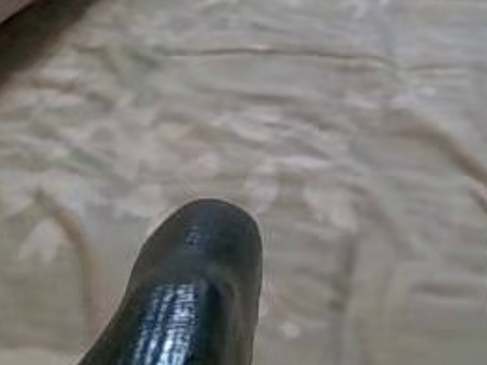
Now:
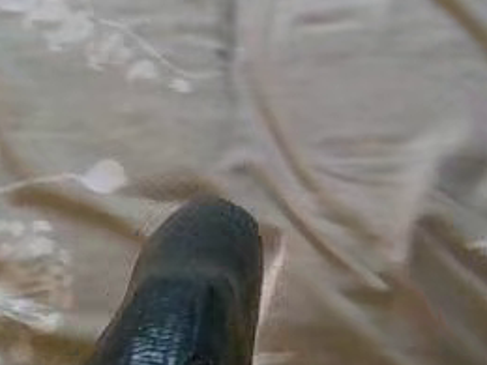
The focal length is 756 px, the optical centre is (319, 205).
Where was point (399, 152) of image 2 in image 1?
out of view
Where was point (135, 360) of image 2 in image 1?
on the gripper
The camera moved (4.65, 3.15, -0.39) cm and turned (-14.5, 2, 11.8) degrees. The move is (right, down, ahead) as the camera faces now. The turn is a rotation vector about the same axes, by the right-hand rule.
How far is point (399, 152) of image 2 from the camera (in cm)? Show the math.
Match in image 1: out of view, so can't triangulate
Estimated depth ≈ 36.6 cm
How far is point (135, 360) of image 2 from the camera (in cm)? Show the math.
Match in image 1: it moves with the camera, so can't triangulate
Estimated depth ≈ 6.3 cm
